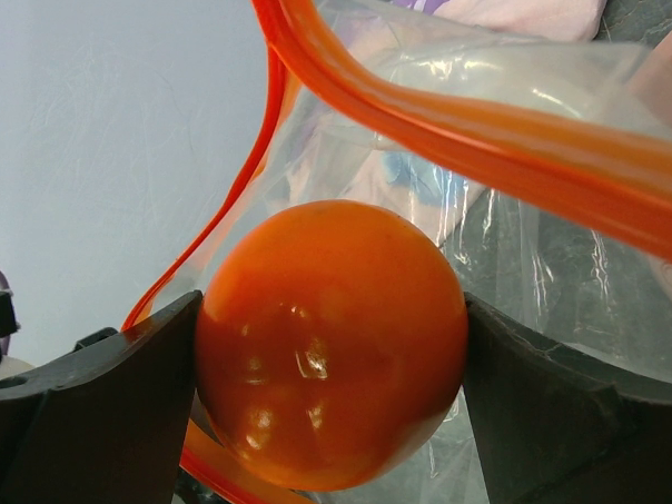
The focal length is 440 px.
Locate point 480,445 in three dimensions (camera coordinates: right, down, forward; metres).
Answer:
(0.040, 0.054, 0.121)

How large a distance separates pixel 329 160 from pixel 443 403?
1.215 ft

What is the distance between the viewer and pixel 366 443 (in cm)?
10.4

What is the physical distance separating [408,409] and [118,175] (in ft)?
2.294

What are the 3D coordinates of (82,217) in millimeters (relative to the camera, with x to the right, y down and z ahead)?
(-392, -53, 666)

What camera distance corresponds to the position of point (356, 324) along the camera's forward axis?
0.333 feet

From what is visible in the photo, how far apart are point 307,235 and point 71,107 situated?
701 millimetres

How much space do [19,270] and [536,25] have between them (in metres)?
0.724

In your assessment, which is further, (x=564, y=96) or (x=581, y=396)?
(x=564, y=96)

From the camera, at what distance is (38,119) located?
0.634 meters

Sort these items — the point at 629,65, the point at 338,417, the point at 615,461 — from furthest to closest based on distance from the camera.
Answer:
the point at 629,65
the point at 338,417
the point at 615,461

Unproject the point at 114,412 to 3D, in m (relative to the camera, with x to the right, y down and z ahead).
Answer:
(-0.043, 0.031, 0.084)

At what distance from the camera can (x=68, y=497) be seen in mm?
73

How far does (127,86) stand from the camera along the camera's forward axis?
2.223 feet

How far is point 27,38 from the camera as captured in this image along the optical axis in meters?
0.622

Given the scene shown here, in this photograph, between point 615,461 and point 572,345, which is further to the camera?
point 572,345

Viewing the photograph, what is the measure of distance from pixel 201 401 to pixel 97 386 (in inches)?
1.73

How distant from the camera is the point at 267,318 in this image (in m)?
0.104

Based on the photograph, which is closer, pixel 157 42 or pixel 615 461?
pixel 615 461

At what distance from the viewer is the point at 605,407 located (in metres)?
0.065

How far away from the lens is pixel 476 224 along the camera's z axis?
277mm

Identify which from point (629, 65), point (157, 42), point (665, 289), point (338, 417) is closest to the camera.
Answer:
point (338, 417)

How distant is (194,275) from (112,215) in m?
0.158
